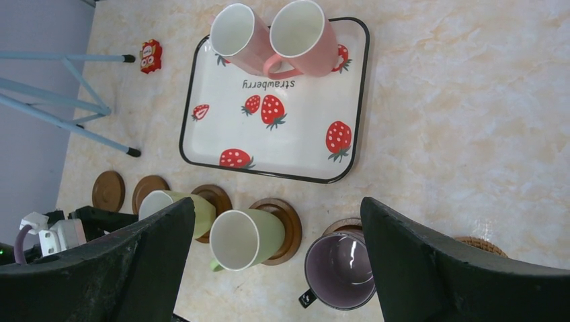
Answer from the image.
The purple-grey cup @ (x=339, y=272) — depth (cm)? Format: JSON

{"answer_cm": 41.7}

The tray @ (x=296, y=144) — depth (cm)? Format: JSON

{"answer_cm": 48.8}

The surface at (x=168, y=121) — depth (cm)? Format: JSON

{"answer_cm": 63.2}

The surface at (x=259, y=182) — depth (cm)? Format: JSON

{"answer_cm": 51.5}

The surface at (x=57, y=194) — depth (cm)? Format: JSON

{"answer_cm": 84.1}

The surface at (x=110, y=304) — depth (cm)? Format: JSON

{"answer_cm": 7.5}

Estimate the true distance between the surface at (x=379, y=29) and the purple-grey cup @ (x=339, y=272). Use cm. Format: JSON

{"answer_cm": 37.5}

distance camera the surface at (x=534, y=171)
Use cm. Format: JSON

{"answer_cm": 34.8}

